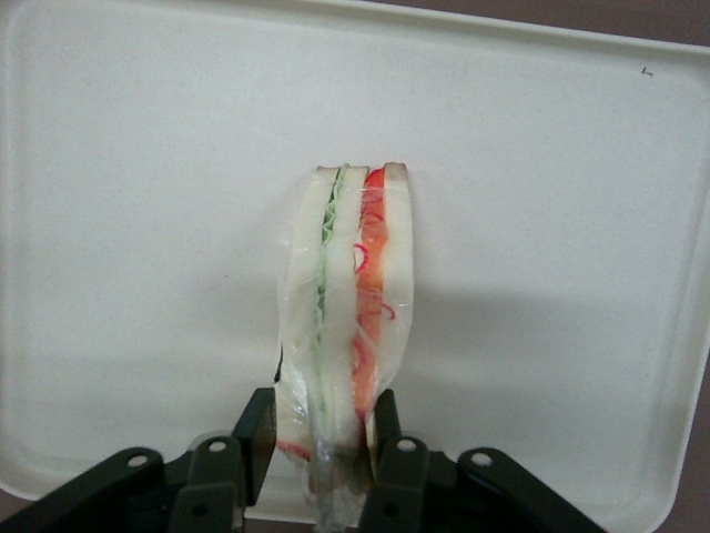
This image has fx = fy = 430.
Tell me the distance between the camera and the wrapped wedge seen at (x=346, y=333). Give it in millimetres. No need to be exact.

152

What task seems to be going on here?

The gripper seems to be picking up or placing a wrapped sandwich at a tray.

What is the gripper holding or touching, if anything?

A sandwich in clear wrapping

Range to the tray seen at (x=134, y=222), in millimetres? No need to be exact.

221

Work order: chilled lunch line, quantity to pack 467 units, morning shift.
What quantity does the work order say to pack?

The work order says to pack 467 units.

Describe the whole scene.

A sandwich in clear wrapping, with white bread and green and red-orange filling layers, is seen against a pale, shallow tray with rounded corners. Two black gripper fingers reach in from the bottom of the view, on either side of the sandwich's lower end. A brownish surface shows around the edges of the tray.

